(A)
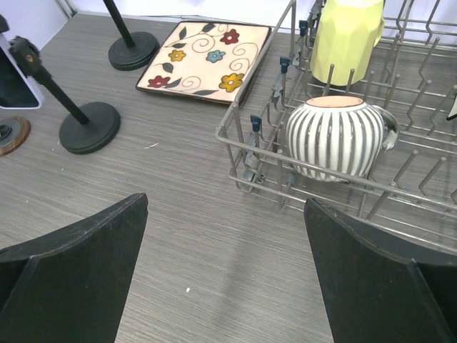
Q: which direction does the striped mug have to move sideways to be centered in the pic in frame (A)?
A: left
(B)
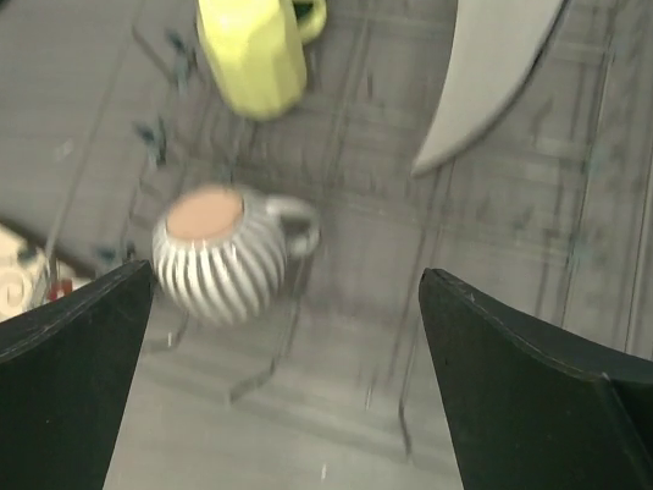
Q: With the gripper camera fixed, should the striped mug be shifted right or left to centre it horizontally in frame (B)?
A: right
